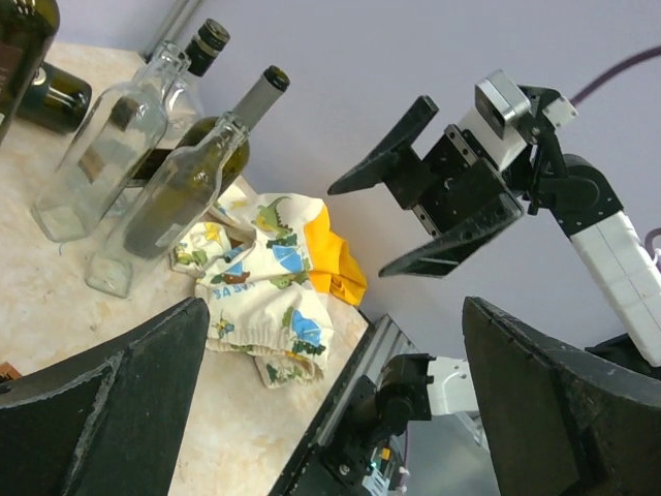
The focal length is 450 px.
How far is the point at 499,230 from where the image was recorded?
1.228 feet

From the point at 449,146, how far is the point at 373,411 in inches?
15.03

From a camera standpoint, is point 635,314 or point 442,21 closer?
point 635,314

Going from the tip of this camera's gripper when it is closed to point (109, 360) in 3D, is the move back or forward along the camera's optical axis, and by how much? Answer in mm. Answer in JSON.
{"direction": "back", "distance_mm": 59}

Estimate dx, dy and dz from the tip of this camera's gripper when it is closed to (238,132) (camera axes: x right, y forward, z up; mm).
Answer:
(-85, 256, 124)

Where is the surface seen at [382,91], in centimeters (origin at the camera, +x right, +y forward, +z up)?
(9.4, 80.7, 28.3)

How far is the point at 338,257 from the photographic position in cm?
82.8

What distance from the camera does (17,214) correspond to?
488mm

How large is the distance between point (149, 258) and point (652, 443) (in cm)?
50.1

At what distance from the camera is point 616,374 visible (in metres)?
0.084

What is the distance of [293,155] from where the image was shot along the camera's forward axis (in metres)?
0.908

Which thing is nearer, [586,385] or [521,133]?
[586,385]

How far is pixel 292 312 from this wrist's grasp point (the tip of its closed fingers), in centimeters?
46.1

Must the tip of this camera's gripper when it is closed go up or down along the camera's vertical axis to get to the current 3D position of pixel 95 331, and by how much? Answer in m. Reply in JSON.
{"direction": "down", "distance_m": 0.069}

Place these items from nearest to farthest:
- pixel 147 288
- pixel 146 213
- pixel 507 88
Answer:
1. pixel 507 88
2. pixel 146 213
3. pixel 147 288

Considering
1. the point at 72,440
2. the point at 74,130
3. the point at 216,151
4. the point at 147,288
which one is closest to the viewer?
the point at 72,440

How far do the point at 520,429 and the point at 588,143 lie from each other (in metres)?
0.738

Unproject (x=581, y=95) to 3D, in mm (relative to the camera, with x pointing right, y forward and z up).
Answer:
(389, 682, 236)

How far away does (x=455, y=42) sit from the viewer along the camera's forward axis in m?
0.740

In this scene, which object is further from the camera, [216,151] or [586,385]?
[216,151]

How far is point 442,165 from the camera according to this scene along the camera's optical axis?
42.1cm

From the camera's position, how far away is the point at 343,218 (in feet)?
2.989

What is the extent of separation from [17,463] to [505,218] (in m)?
0.354

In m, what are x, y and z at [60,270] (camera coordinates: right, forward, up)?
(-0.295, 0.486, -0.024)

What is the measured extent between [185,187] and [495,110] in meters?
0.287

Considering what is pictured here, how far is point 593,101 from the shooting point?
687 millimetres

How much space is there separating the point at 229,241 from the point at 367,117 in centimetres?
34.9
